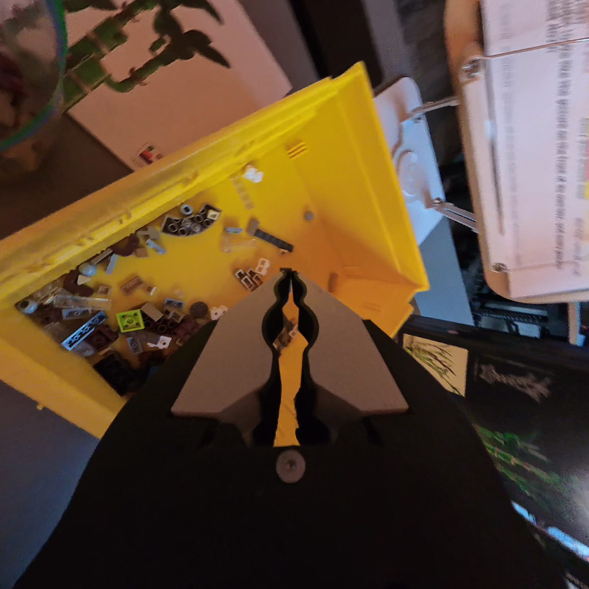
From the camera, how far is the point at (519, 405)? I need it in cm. About 27 cm from the camera.
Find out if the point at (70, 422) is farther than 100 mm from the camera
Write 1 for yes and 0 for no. 1
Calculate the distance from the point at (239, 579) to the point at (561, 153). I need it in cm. Approximately 33 cm.
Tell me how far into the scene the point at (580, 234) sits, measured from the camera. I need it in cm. Looks like 24 cm.
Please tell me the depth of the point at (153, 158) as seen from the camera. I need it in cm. 20 cm, roughly.
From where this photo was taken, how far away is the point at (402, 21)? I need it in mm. That's 1320 mm.
